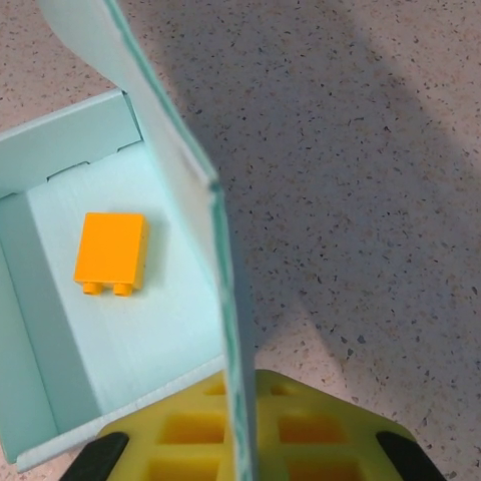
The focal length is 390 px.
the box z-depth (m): 0.20
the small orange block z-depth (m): 0.20
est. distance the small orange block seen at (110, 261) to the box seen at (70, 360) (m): 0.05
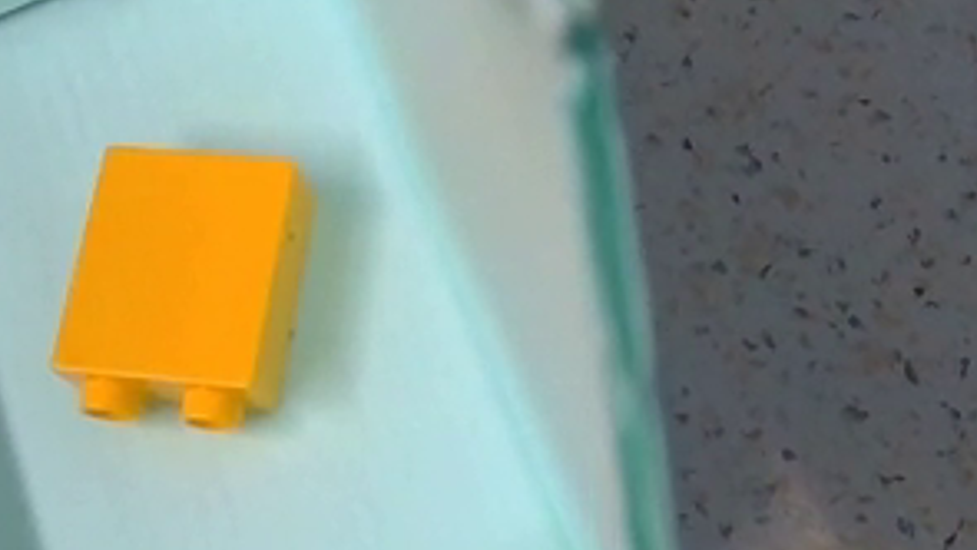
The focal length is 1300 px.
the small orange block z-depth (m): 0.20
